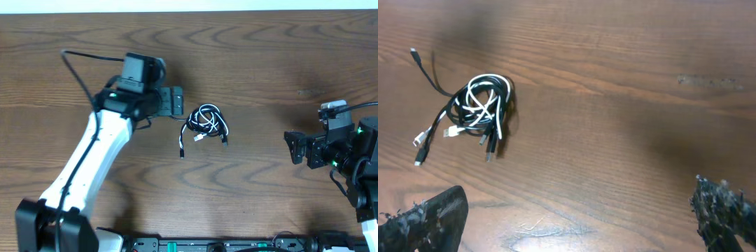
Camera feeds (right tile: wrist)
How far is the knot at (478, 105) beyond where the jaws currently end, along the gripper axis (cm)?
About 24.6 cm, forward only.
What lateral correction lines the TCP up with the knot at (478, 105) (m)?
0.144 m to the left, more or less.
